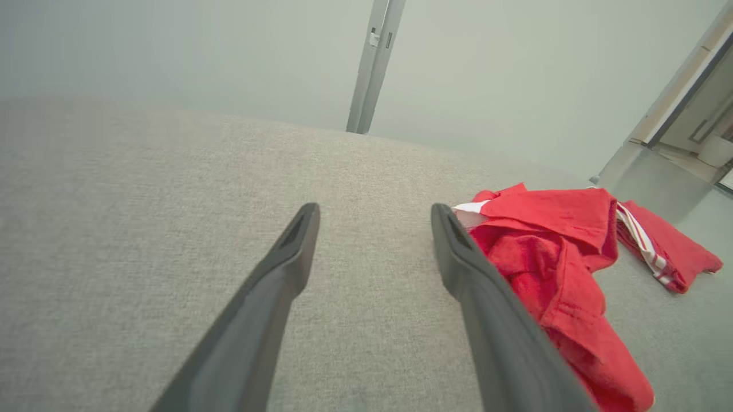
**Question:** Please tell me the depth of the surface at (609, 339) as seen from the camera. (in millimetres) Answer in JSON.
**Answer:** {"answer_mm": 158}

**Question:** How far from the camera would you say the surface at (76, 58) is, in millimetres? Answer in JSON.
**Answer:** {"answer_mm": 564}

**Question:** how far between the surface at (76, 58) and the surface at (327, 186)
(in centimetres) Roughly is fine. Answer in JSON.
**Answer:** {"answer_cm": 70}

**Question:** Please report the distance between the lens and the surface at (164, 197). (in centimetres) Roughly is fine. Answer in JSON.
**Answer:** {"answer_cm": 23}

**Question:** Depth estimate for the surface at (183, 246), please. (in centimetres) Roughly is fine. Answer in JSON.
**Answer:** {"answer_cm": 20}

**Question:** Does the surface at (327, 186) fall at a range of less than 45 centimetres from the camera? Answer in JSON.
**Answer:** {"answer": true}

